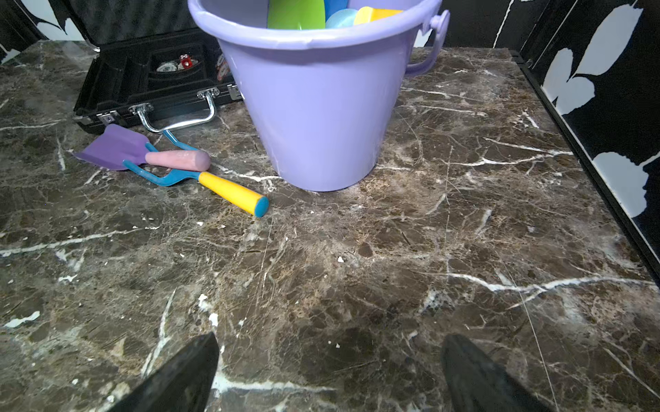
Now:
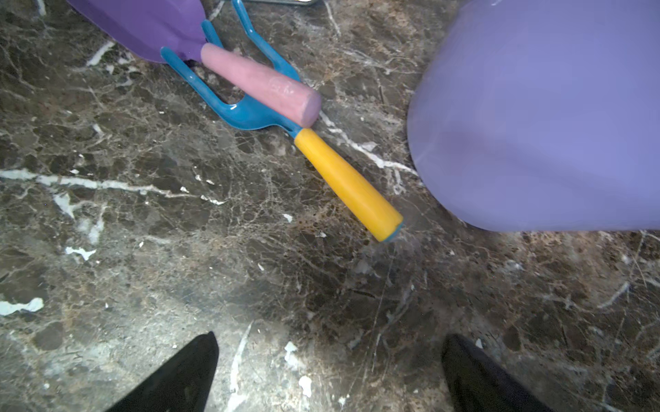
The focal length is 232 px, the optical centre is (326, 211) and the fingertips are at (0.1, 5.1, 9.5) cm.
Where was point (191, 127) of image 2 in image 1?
[141, 195]
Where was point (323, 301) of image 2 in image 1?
[225, 263]
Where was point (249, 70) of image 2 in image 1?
[167, 154]
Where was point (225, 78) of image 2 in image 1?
[159, 165]
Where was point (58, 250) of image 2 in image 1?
[54, 280]
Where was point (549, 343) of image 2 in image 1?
[394, 245]
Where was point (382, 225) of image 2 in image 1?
[249, 203]
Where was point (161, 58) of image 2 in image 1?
[123, 166]
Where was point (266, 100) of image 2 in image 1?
[177, 164]
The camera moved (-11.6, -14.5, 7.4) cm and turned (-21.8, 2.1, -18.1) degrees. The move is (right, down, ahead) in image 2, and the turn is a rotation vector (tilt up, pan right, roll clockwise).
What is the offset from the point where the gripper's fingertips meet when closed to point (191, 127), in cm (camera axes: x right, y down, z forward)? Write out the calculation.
In image 1: (141, 195)
Lens distortion: small
Corrected for the turn = (141, 195) rotated by (21.8, -2.1, 18.1) degrees = (126, 24)
Parallax in y = 24 - 127 = -103 px
Pixels from centre = 24 - 211 = -187 px
Depth = (focal length * move down - pixels from centre * move ahead) / parallax = (232 * (-14.5) - (-187) * 7.4) / (-103) = (-3364 - (-1383.8)) / (-103) = -1980.2 / (-103) = 19.2 cm
Right of the camera ~ -11.3 cm
Down from the camera ~ -6.5 cm
From the fingertips = (right, down, depth) - fingertips = (-11.3, -6.5, 19.2) - (0.1, 5.1, 9.5) = (-11.4, -11.6, 9.7) cm
Between the fingers? no
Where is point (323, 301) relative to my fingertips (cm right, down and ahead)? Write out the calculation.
In image 1: (225, 263)
Lens distortion: small
Corrected for the turn = (225, 263) rotated by (21.8, -2.1, 18.1) degrees = (216, 139)
Parallax in y = 139 - 301 = -162 px
Pixels from centre = 139 - 211 = -72 px
Depth = (focal length * move down - pixels from centre * move ahead) / parallax = (232 * (-14.5) - (-72) * 7.4) / (-162) = (-3364 - (-532.8)) / (-162) = -2831.2 / (-162) = 17.5 cm
Right of the camera ~ -0.2 cm
Down from the camera ~ 6.4 cm
From the fingertips = (right, down, depth) - fingertips = (-0.2, 6.4, 17.5) - (0.1, 5.1, 9.5) = (-0.3, 1.3, 8.0) cm
Between the fingers? no
